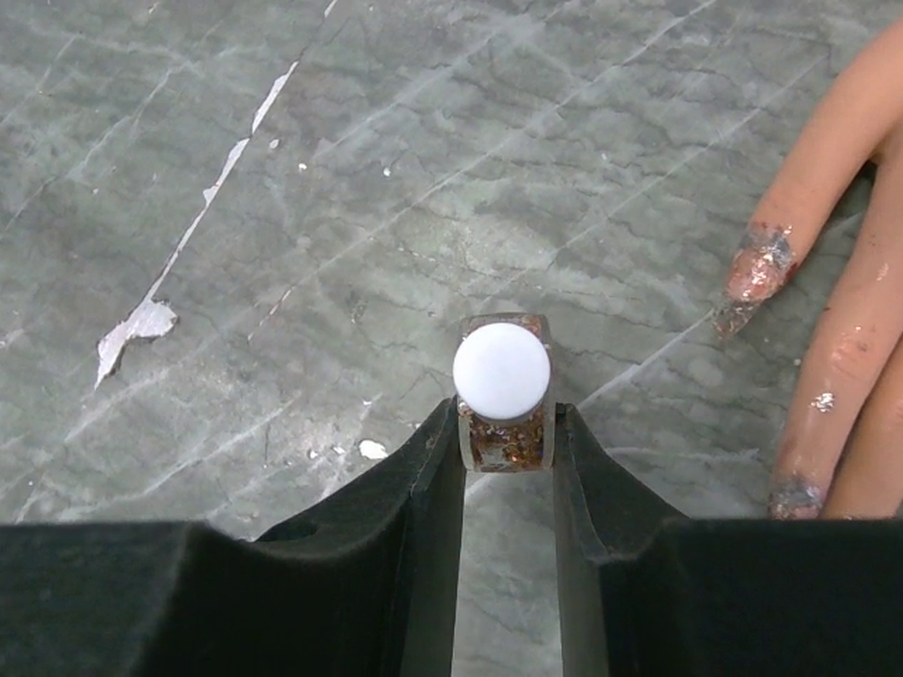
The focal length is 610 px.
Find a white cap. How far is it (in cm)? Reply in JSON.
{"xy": [502, 363], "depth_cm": 9.7}
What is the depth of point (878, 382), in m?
0.15
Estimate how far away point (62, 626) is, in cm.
3.1
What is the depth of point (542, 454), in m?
0.13
